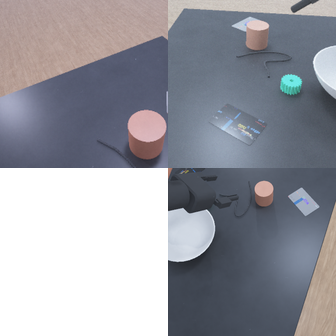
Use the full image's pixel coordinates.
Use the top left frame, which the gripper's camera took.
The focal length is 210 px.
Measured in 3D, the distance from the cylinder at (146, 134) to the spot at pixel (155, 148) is 3.0 centimeters.
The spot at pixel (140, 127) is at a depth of 28.1 centimeters.
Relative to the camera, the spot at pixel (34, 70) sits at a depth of 205.1 centimeters.
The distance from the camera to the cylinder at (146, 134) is 27.2 centimeters.
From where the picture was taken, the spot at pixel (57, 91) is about 44.4 centimeters away.
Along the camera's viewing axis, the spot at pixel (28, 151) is 35.3 centimeters out.
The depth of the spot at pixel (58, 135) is 36.3 centimeters.
